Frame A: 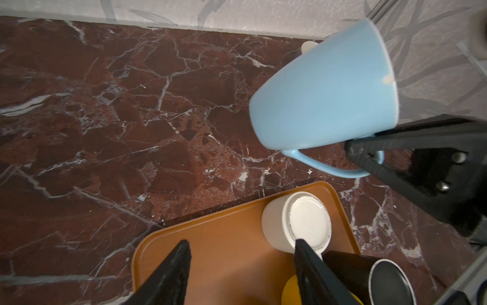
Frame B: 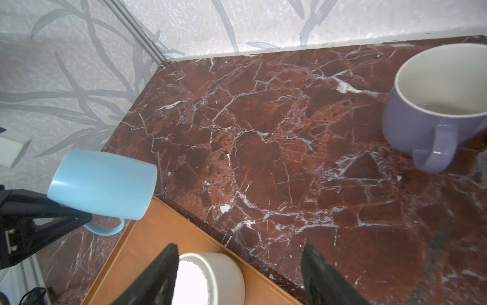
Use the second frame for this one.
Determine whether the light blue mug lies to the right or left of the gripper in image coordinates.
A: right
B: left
B
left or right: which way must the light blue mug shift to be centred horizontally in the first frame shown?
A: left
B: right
A
